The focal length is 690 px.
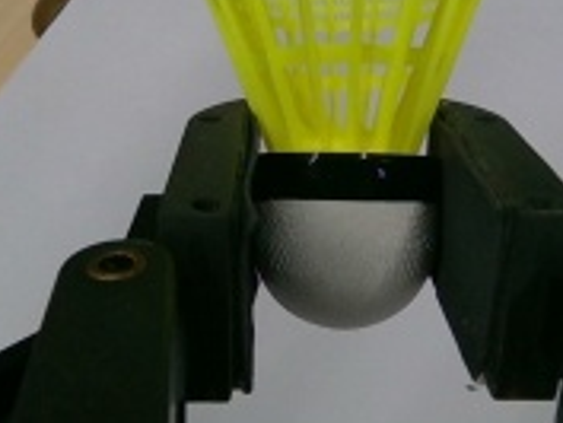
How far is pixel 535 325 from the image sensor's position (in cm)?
7.0

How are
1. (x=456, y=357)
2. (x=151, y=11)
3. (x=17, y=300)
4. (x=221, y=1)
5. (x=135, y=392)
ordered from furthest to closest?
(x=151, y=11)
(x=17, y=300)
(x=456, y=357)
(x=221, y=1)
(x=135, y=392)

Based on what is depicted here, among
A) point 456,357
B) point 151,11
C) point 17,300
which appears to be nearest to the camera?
point 456,357

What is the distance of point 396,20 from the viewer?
7.3cm

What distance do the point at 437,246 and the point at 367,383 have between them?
0.556 ft

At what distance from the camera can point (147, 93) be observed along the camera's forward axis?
30.3 cm

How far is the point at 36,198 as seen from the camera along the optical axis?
294 millimetres

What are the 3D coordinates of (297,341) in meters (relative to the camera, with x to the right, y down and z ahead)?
(0.006, 0.047, 0.255)

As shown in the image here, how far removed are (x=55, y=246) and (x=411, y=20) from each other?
239mm

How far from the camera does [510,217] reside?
0.218 feet

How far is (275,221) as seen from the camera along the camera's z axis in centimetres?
8.2

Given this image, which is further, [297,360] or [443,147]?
[297,360]

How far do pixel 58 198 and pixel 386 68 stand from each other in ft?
0.79

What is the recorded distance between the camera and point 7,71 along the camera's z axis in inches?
13.71

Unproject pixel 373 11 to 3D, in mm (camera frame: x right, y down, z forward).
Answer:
(10, -22, 73)

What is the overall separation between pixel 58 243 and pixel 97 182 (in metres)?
0.03

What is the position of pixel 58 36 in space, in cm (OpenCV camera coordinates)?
(-10.5, -8.3, 32.2)

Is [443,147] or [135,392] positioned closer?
[135,392]

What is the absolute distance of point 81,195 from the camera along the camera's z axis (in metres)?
0.29

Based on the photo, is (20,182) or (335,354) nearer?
(335,354)

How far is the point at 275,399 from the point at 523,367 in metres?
0.19

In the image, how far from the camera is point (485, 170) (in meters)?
0.07
